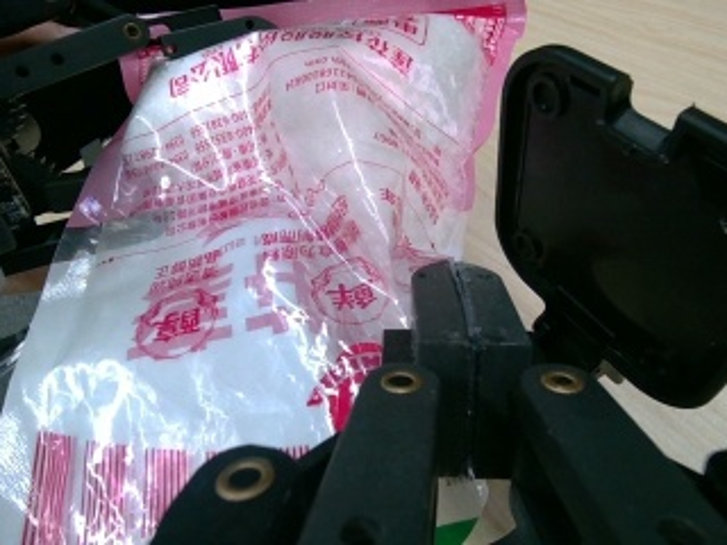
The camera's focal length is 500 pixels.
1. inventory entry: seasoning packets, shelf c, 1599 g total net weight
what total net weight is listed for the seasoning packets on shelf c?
the listed total net weight is 1599 g.
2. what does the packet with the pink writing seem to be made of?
it seems to be made of shiny, see-through plastic.
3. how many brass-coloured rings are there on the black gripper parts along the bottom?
there are three brass-coloured rings there.
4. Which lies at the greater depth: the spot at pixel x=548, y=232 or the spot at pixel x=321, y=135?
Of the spot at pixel x=548, y=232 and the spot at pixel x=321, y=135, the more remote from the camera is the spot at pixel x=321, y=135.
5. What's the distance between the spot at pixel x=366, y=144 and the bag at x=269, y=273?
Straight-line distance, the spot at pixel x=366, y=144 to the bag at x=269, y=273: 5.0 centimetres.
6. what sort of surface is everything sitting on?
it looks like a pale, wood-look tabletop.
